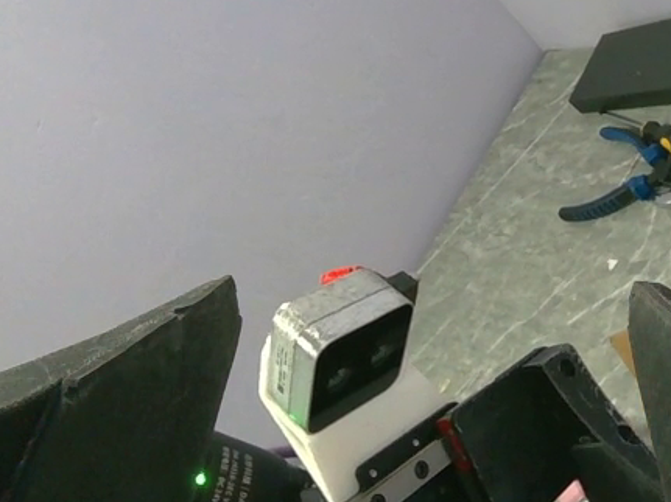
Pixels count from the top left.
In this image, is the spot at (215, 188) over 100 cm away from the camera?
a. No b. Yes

a

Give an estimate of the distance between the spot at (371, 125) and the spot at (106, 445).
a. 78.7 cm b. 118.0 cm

a

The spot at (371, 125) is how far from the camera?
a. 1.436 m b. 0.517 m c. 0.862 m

c

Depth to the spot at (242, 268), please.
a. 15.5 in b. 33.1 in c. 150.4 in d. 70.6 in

b

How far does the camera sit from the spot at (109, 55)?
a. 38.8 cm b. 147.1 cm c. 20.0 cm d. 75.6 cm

d

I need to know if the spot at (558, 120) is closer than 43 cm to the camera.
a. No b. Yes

a

